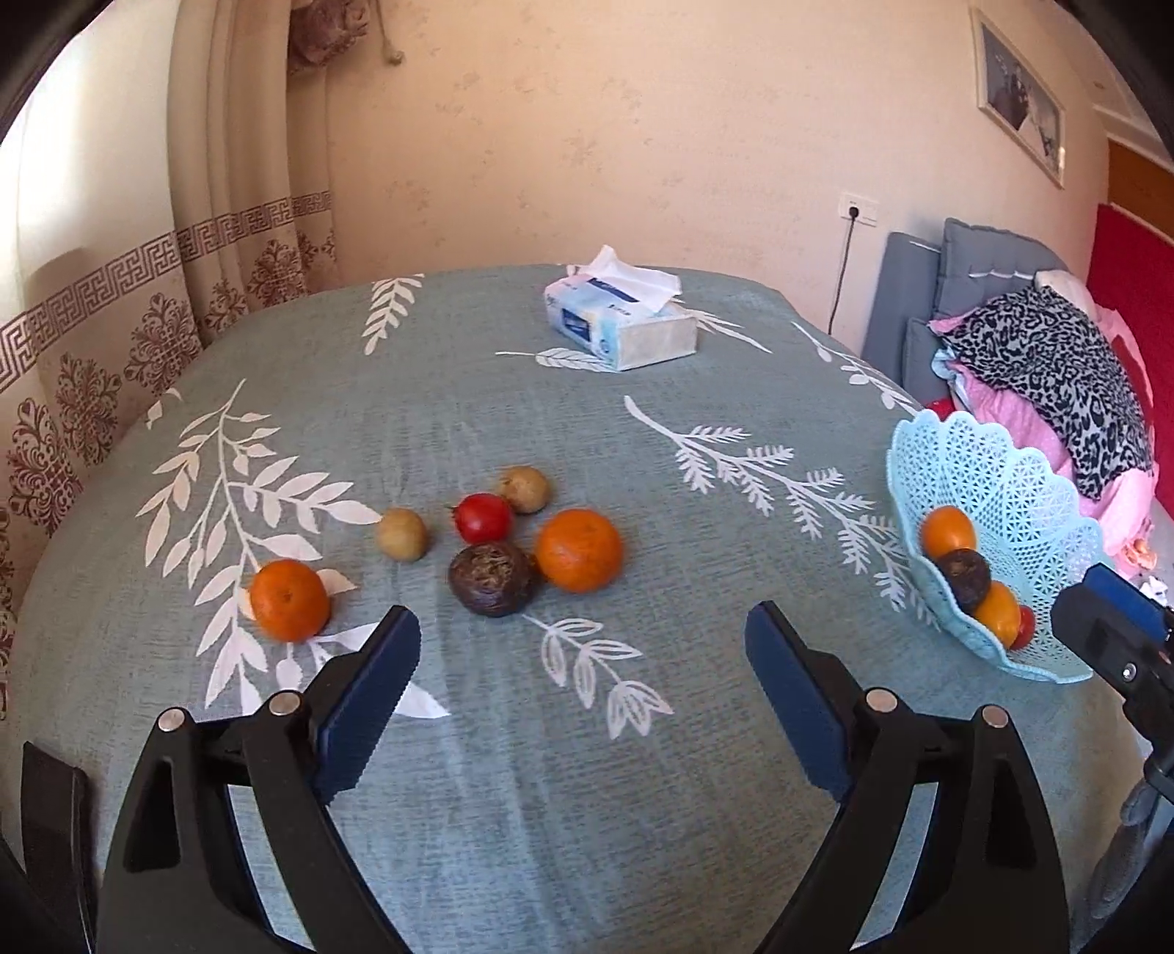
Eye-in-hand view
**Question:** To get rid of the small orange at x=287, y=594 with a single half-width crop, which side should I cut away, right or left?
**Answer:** left

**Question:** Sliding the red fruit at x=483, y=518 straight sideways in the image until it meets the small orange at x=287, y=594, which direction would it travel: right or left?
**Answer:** left

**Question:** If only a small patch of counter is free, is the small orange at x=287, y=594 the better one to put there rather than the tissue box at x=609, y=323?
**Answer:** yes

